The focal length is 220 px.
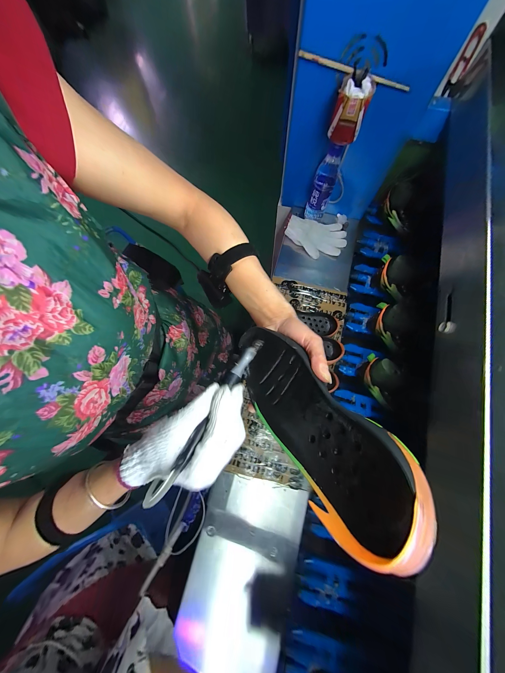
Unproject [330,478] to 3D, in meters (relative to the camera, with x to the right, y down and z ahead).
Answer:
(0.069, 0.125, 0.190)

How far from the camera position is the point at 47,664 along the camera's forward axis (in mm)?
412

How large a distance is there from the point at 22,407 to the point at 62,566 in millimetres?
1022

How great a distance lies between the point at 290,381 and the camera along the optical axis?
0.879 ft

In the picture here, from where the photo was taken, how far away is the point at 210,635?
0.425 m

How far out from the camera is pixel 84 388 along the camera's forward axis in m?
0.190

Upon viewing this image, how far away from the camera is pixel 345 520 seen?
168 mm

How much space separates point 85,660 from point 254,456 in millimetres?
511

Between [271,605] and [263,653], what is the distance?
0.242 ft

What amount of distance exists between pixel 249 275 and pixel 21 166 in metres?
0.222

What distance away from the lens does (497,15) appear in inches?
13.56

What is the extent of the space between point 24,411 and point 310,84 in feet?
2.401

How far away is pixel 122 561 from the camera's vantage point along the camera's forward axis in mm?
649

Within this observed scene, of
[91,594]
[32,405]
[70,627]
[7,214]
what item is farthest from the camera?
[91,594]

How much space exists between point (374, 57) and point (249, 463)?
887 millimetres

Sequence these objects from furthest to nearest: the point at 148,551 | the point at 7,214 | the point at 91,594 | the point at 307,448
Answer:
1. the point at 148,551
2. the point at 91,594
3. the point at 307,448
4. the point at 7,214

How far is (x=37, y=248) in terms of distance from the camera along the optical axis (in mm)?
149

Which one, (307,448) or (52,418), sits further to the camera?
(307,448)

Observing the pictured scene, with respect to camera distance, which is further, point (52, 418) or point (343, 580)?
point (343, 580)

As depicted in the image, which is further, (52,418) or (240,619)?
(240,619)

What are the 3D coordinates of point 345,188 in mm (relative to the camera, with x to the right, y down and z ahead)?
(286, -458, 666)

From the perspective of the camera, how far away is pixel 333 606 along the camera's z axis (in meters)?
0.519

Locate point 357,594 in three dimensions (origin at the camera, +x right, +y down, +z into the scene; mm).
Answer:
(248, 611, 510)
